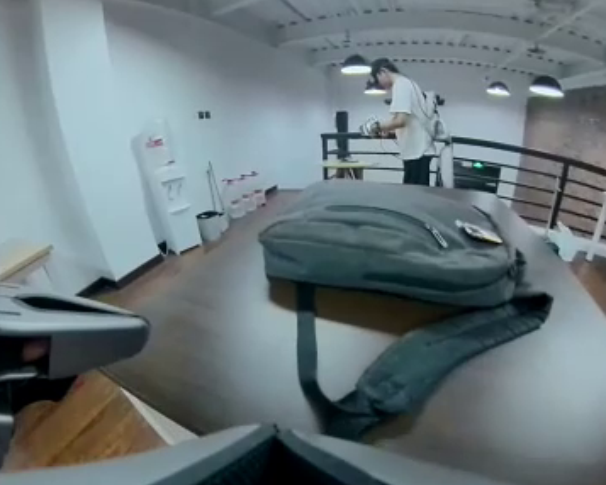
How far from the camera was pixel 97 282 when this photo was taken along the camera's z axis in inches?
72.74

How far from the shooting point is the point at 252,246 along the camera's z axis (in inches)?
22.55

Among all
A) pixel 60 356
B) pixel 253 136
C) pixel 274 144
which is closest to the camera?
pixel 60 356

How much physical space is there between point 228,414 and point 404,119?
2.314 m

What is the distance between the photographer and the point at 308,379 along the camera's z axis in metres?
0.241

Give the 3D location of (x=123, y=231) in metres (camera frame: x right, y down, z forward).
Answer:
(-1.550, -0.150, 1.933)

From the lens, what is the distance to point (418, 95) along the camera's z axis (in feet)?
6.356

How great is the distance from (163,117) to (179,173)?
1.827ft

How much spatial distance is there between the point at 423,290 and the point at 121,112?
2700 mm

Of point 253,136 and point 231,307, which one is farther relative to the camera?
point 253,136

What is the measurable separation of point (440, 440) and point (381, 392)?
70mm

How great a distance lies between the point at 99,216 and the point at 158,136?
0.905 m

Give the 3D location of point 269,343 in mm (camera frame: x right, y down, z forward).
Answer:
(-41, 124, 295)

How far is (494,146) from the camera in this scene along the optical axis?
251.3 centimetres

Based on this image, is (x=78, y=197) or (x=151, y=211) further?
(x=151, y=211)

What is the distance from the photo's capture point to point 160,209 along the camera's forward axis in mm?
2293

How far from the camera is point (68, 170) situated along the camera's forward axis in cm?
145.8

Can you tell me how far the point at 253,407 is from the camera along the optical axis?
21.2cm

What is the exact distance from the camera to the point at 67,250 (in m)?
1.584

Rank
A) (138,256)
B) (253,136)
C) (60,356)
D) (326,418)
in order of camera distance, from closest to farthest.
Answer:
(60,356) → (326,418) → (138,256) → (253,136)

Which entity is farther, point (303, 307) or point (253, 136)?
point (253, 136)

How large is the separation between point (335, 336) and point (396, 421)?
127mm

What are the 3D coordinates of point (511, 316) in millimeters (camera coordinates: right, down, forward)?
(301, 91, 306)
